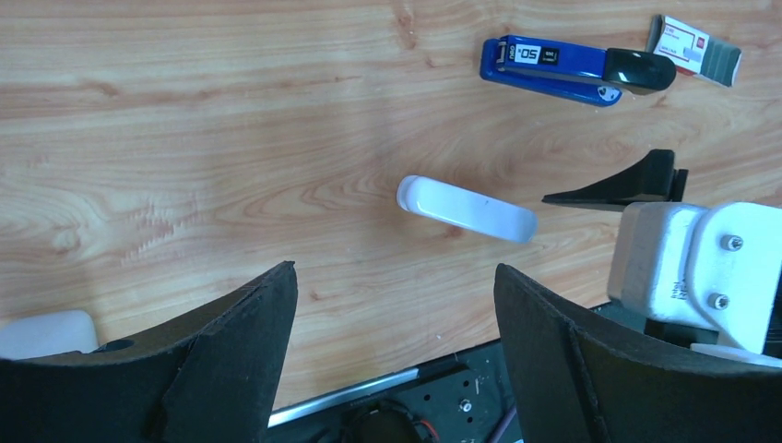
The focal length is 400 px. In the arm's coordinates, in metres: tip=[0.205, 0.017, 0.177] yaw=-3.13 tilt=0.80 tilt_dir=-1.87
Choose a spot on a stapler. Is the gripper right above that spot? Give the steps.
Stapler: at (562, 72)
Going straight down, the gripper lands at: (327, 217)
Error right in the picture ≈ 0.177 m
Error up in the picture ≈ 0.115 m
Picture right, in the arm's axes = (cos(yaw), sin(yaw)) = (cos(-3.13), sin(-3.13)) = (-1.000, -0.012)
Picture up, in the arm's axes = (-sin(yaw), cos(yaw)) = (0.012, -1.000)
Move = error right × picture right + error up × picture up = 0.177 × (-1.000, -0.012) + 0.115 × (0.012, -1.000) = (-0.176, -0.117) m
New position = tip + move = (0.205, 0.017) + (-0.176, -0.117) = (0.029, -0.100) m
Distance to move = √((-0.176)² + (-0.117)²) = 0.211 m
Lined up (within 0.02 m)? 0.211 ≥ 0.02, so no
